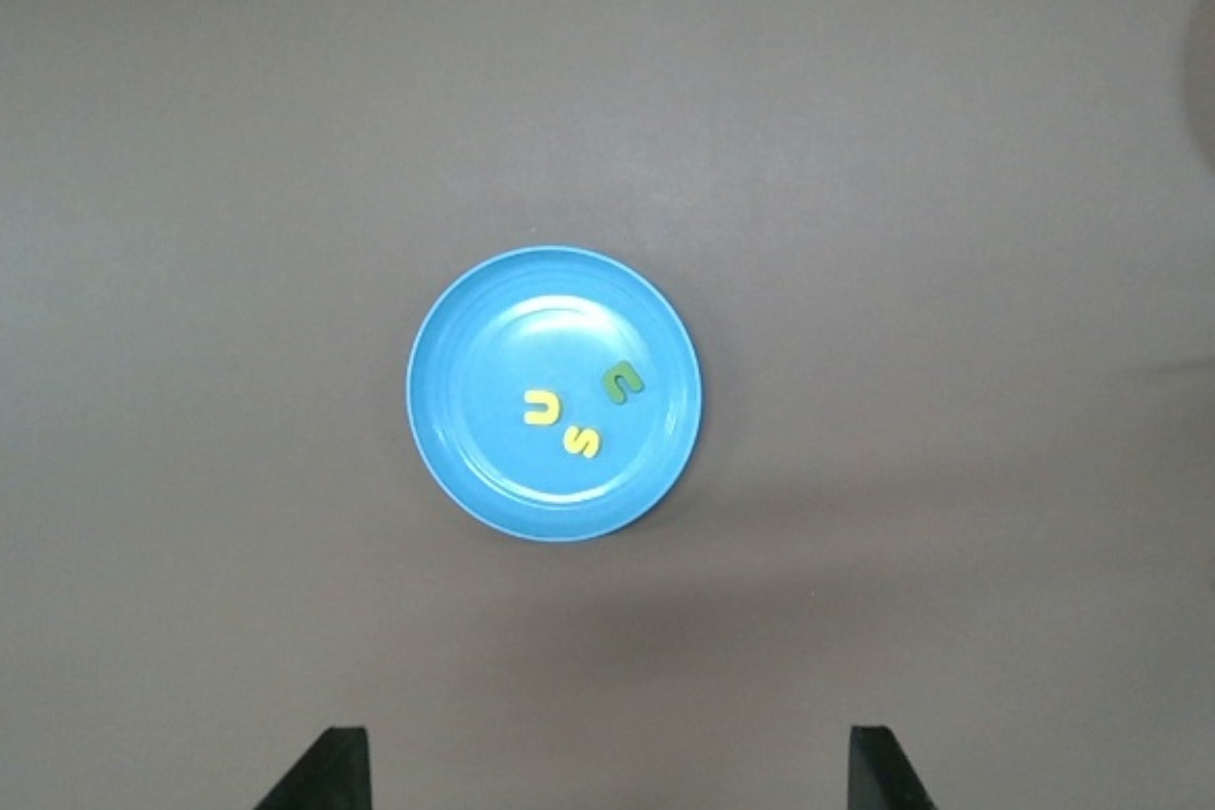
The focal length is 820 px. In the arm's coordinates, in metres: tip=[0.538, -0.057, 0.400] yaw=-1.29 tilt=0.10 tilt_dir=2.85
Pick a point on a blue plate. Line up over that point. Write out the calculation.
Blue plate: at (552, 391)
Spot straight below the gripper: (679, 430)
Error right in the image ≈ -0.086 m
Error up in the image ≈ 0.027 m
Image right, in the arm's axes = (cos(yaw), sin(yaw)) = (cos(-1.29), sin(-1.29)) = (0.277, -0.961)
Image up, in the arm's axes = (-sin(yaw), cos(yaw)) = (0.961, 0.277)
Move = error right * image right + error up * image up = -0.086 * (0.277, -0.961) + 0.027 * (0.961, 0.277) = (0.002, 0.090) m
Goal = tip + move = (0.538, -0.057) + (0.002, 0.090) = (0.540, 0.033) m
Distance to move = sqrt(0.002^2 + 0.090^2) = 0.090 m
Lined up already (within 0.02 m)? 0.090 >= 0.02, so no
